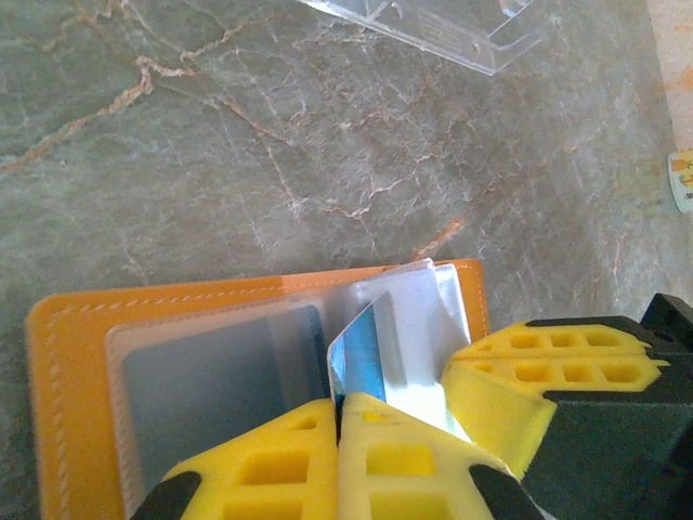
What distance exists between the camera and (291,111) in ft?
0.445

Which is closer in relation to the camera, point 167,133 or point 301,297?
point 167,133

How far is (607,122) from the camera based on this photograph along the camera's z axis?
0.359 meters

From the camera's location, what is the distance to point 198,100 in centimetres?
11.5

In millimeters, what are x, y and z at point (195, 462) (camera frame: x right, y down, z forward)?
(-23, 31, 65)

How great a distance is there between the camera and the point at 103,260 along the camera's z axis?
0.095 m

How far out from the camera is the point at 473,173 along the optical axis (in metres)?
0.203

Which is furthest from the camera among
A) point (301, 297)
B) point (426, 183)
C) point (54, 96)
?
point (426, 183)

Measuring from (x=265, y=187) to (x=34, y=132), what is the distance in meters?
0.056

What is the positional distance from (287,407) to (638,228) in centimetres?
38.4

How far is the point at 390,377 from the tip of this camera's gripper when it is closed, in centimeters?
4.7

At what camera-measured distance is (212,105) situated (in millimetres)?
118

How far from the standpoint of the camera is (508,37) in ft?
0.827

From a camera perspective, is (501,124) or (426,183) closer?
(426,183)

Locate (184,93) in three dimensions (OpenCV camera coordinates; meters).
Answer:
(-0.042, -0.045, 0.113)

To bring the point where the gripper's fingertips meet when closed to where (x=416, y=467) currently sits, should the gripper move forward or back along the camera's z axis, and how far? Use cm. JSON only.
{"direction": "back", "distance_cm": 2.2}

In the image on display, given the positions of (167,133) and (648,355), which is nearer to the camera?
(167,133)

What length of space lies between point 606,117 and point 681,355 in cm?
30.0

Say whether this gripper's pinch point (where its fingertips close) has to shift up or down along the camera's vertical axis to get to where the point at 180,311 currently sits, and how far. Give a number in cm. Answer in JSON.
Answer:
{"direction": "up", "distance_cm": 2.2}

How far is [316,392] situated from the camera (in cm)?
12.7

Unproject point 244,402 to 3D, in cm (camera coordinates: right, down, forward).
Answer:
(-2.5, 3.7, 11.2)

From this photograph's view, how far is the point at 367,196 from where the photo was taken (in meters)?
0.153

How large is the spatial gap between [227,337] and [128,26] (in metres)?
0.082

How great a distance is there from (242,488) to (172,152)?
0.083 metres

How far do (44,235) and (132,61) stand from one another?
0.159 feet

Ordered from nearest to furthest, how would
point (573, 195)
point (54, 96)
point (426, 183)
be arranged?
point (54, 96) < point (426, 183) < point (573, 195)

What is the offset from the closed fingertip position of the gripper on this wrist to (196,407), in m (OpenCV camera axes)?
(-0.037, 0.001, 0.010)
